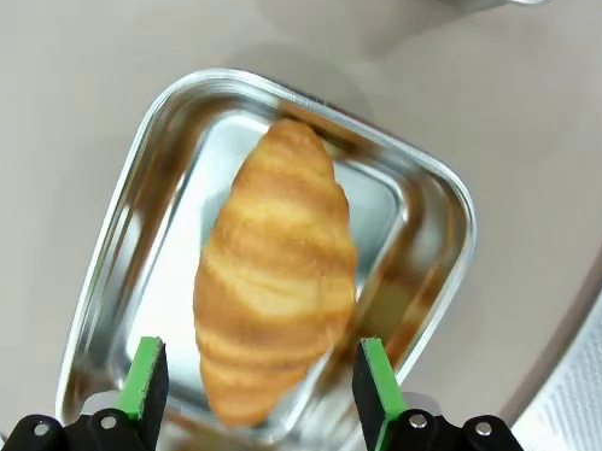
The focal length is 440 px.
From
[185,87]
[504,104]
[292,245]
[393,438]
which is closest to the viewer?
[393,438]

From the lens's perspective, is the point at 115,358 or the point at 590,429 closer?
the point at 115,358

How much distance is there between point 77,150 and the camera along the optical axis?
0.628ft

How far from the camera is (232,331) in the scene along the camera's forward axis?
17.0 cm

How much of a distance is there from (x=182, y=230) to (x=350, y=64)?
0.110 m

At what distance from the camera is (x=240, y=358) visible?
0.175m

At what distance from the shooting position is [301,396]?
0.219 m

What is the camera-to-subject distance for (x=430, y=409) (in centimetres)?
10.0

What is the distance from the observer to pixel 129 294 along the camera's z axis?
20.2 centimetres

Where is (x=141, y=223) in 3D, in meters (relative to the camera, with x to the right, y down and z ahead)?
(-0.069, -0.001, 0.180)

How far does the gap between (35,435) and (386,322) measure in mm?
150

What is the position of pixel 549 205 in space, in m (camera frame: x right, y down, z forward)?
(0.136, -0.010, 0.211)

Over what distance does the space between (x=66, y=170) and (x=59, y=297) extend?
2.82 inches

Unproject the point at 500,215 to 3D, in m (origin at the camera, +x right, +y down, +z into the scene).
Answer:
(0.104, -0.005, 0.211)

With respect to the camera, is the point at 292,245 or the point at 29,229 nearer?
the point at 292,245

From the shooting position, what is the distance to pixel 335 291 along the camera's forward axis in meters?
0.172

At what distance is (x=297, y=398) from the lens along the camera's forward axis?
0.718 feet

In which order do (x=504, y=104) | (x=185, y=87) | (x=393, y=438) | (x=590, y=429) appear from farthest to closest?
(x=590, y=429), (x=504, y=104), (x=185, y=87), (x=393, y=438)

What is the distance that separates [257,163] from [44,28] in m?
0.132

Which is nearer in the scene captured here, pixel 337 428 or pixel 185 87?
pixel 185 87

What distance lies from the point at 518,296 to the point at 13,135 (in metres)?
0.286

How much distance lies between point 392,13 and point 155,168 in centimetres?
12.7

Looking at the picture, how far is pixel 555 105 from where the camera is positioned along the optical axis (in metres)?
0.197
